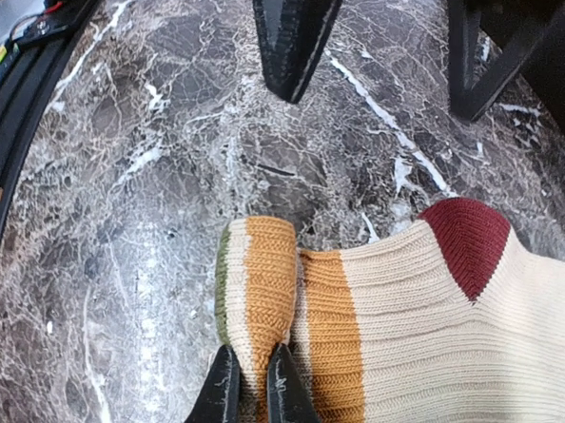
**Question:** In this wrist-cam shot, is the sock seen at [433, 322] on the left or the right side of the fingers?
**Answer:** right

